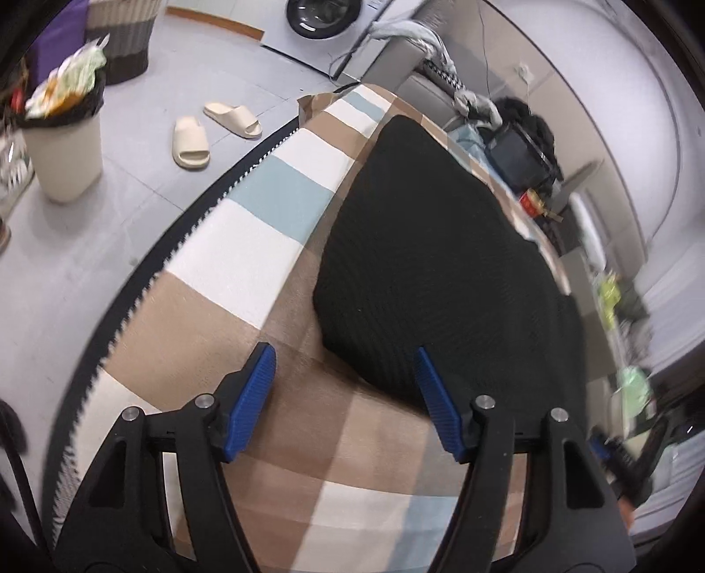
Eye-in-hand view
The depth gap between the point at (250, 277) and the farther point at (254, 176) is 3.8 cm.
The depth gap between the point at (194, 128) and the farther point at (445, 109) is 54.6 cm.
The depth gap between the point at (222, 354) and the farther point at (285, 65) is 129.2 cm.
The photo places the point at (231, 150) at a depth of 86.4 cm.
